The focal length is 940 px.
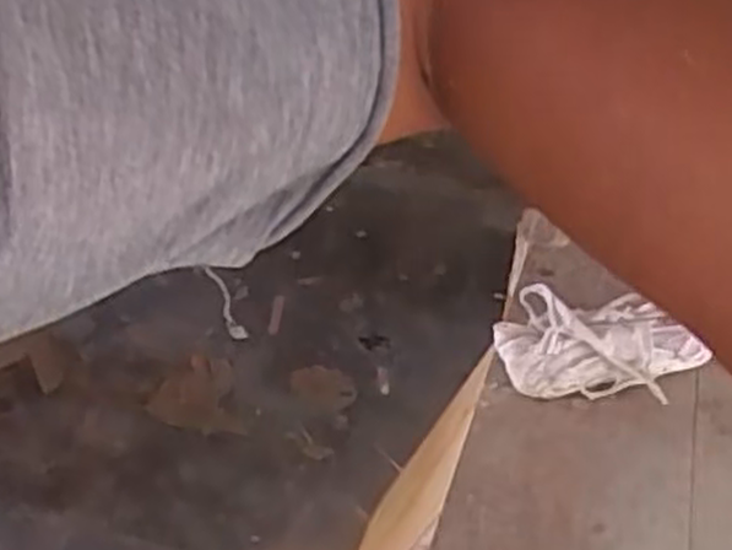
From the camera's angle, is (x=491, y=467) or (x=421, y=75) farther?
(x=491, y=467)

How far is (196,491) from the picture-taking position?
180.5cm

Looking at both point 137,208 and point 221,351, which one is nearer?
point 137,208

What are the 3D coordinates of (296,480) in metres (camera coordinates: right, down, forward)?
(-0.136, 0.400, 1.838)

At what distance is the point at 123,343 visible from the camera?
210.9cm

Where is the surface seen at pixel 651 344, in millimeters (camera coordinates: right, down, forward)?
(275, 67, 895)

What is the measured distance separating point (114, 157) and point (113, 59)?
0.02 metres

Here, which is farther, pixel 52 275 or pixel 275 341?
pixel 275 341

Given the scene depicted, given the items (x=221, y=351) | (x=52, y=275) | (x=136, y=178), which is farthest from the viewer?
(x=221, y=351)

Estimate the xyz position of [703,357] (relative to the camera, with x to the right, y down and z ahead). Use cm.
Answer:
(33.2, 8.2, 91.1)

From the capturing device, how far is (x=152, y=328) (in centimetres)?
213.7

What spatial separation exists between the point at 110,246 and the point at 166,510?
1615 mm

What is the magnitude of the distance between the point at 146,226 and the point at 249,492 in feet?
5.38

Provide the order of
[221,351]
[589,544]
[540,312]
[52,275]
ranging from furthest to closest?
[221,351], [540,312], [589,544], [52,275]

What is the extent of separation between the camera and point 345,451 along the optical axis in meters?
1.94

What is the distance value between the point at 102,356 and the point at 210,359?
0.24m

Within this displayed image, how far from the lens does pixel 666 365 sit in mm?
897

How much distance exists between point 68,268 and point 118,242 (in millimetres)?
16

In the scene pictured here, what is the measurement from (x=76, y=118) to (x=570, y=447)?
2.297ft

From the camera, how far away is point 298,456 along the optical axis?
192.5 cm

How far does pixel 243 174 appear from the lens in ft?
0.74

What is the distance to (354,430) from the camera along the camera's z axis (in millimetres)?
2050

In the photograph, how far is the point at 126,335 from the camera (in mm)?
2126
